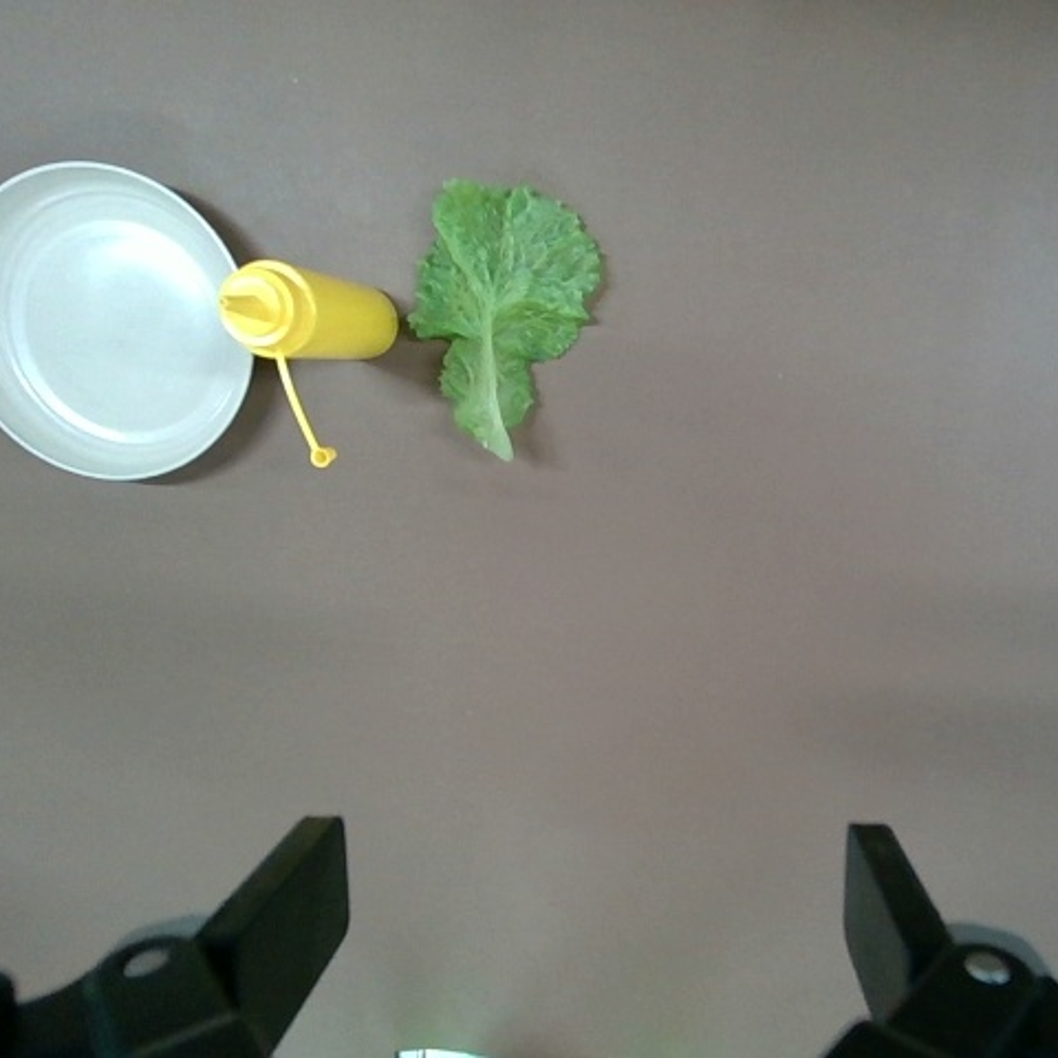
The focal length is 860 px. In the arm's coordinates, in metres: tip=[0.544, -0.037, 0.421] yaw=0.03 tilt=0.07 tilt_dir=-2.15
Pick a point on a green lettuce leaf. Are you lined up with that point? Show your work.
Green lettuce leaf: at (514, 278)
Spot straight below the gripper: (662, 514)
Offset right in the picture ≈ -0.091 m
Offset up in the picture ≈ 0.154 m
Picture right, in the arm's axes = (cos(yaw), sin(yaw)) = (cos(0.03), sin(0.03)) = (1.000, 0.030)
Picture up, in the arm's axes = (-sin(yaw), cos(yaw)) = (-0.030, 1.000)
Move = offset right · picture right + offset up · picture up = -0.091 · (1.000, 0.030) + 0.154 · (-0.030, 1.000) = (-0.096, 0.151) m
New position = tip + move = (0.544, -0.037) + (-0.096, 0.151) = (0.448, 0.114) m
Distance to move = √((-0.096)² + 0.151²) = 0.179 m
Lined up (within 0.02 m)? 0.179 ≥ 0.02, so no
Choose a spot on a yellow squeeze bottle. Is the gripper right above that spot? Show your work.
Yellow squeeze bottle: at (327, 314)
Spot straight below the gripper: (662, 514)
Offset right in the picture ≈ -0.173 m
Offset up in the picture ≈ 0.126 m
Picture right, in the arm's axes = (cos(yaw), sin(yaw)) = (cos(0.03), sin(0.03)) = (1.000, 0.030)
Picture up, in the arm's axes = (-sin(yaw), cos(yaw)) = (-0.030, 1.000)
Move = offset right · picture right + offset up · picture up = -0.173 · (1.000, 0.030) + 0.126 · (-0.030, 1.000) = (-0.177, 0.121) m
New position = tip + move = (0.544, -0.037) + (-0.177, 0.121) = (0.367, 0.084) m
Distance to move = √((-0.177)² + 0.121²) = 0.214 m
Lined up (within 0.02 m)? 0.214 ≥ 0.02, so no
